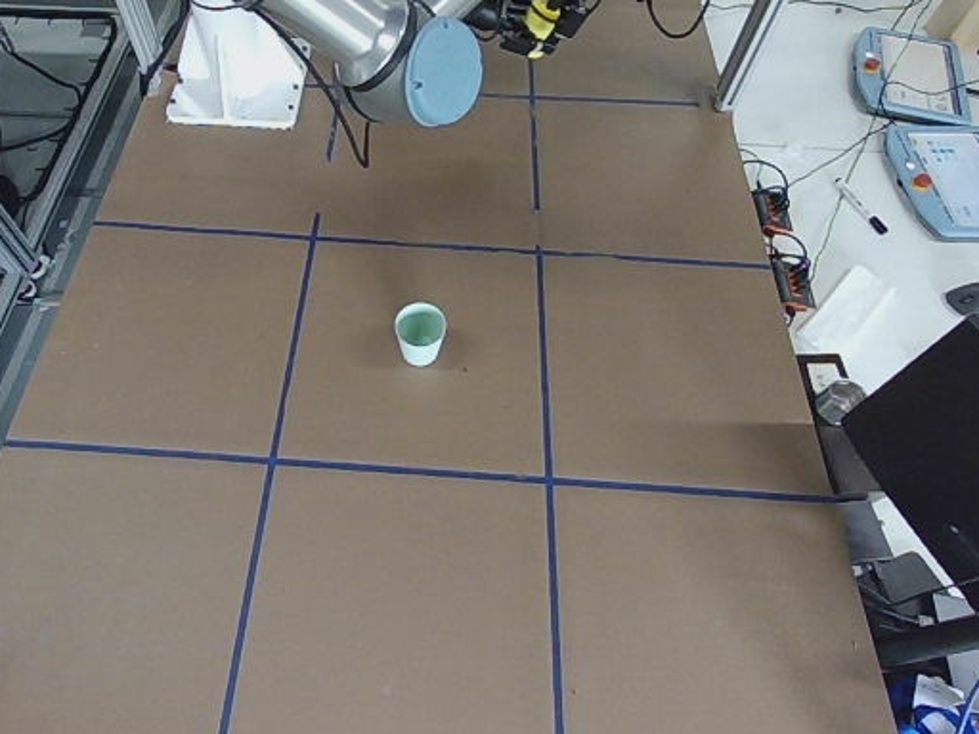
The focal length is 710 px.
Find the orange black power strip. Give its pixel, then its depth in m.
(786, 259), 1.300 m
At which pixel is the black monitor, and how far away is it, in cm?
(939, 432), 82.7 cm
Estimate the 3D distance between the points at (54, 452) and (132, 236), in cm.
39.8
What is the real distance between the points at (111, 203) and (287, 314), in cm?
41.7
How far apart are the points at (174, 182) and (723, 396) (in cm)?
102.1
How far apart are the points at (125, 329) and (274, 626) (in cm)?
52.0
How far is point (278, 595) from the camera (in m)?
0.922
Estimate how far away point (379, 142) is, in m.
1.391
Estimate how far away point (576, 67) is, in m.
1.519
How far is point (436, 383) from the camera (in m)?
1.093
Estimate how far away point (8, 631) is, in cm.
89.8
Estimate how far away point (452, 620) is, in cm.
90.7
